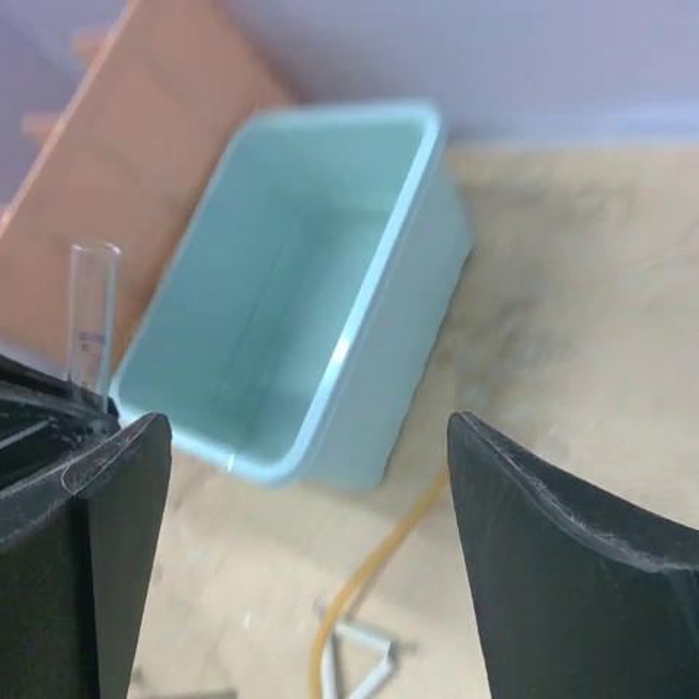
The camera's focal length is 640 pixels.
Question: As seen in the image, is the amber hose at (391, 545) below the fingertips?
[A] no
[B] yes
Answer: B

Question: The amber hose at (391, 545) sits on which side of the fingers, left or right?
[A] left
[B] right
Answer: B

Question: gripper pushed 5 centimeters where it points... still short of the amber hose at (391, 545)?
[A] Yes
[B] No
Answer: A

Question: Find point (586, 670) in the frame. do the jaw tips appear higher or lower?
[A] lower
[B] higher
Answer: B

